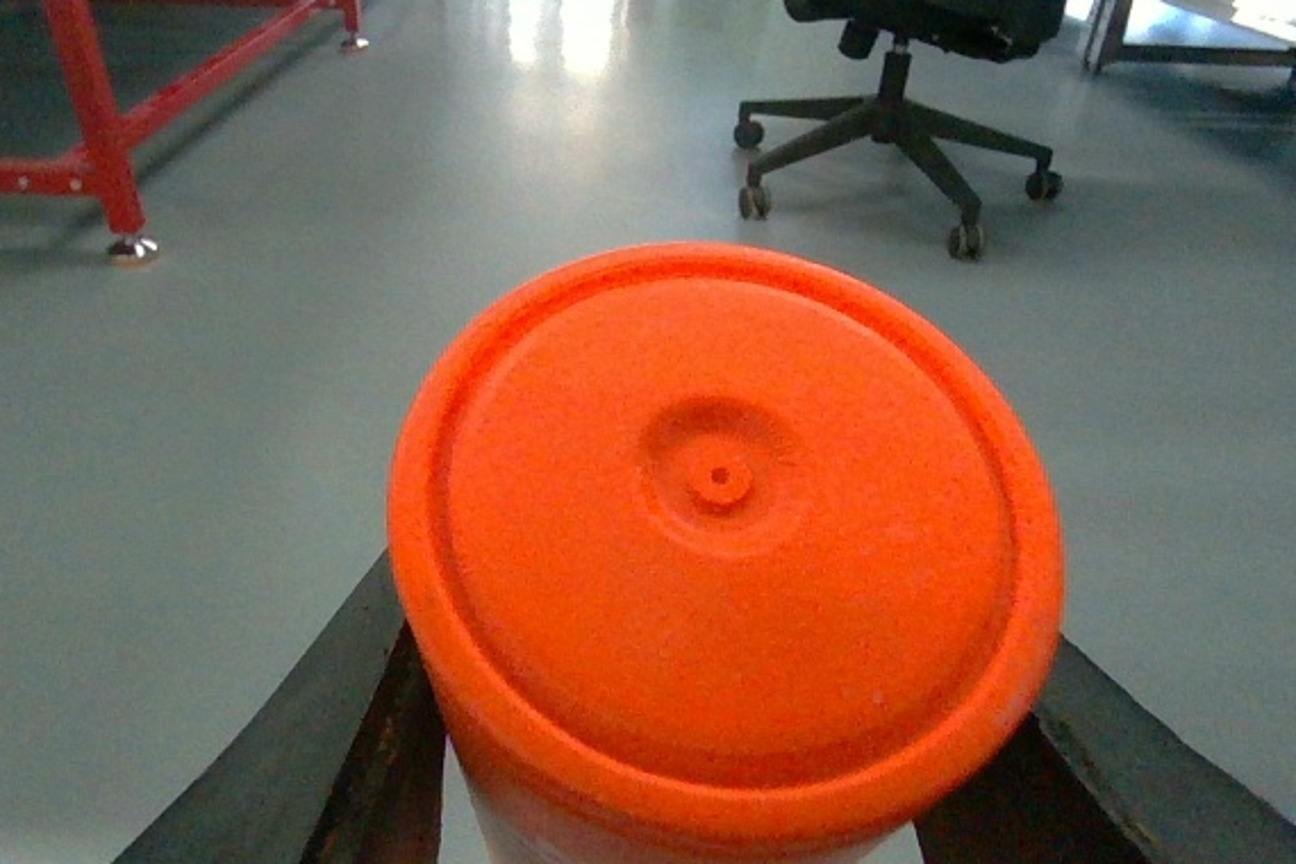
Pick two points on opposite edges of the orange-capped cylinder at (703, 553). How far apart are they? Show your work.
Actual size: about 4.7 cm
Opposite edges: (389, 553), (1060, 553)
Size in the image = 1060 - 389 = 671 px
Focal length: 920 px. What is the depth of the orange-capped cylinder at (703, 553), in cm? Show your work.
Depth = focal length * actual size / size in the image = 920 * 4.7 / 671 = 6.4 cm
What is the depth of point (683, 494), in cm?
6.5
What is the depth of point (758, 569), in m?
0.063
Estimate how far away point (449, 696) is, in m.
0.063
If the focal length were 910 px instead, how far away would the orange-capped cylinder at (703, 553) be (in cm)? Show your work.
Depth = focal length * actual size / size in the image = 910 * 4.7 / 671 = 6.4 cm
